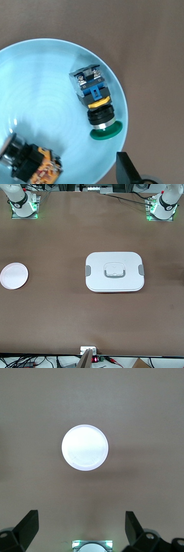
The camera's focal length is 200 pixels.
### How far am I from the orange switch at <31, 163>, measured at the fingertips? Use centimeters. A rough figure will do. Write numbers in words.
Six centimetres.

